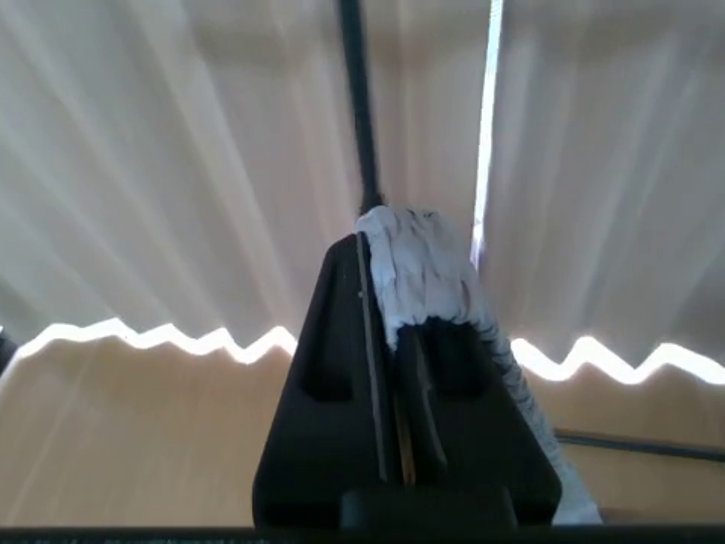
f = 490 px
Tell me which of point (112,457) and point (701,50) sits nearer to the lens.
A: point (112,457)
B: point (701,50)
B
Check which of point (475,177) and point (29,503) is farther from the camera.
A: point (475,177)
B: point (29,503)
B
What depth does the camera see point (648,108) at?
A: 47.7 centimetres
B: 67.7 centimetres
B
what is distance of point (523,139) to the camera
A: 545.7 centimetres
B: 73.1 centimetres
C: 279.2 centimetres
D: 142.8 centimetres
B
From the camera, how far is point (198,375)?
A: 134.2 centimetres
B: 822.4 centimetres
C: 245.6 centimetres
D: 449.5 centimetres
A
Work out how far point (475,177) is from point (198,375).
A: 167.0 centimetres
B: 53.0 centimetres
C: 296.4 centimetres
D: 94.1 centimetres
D
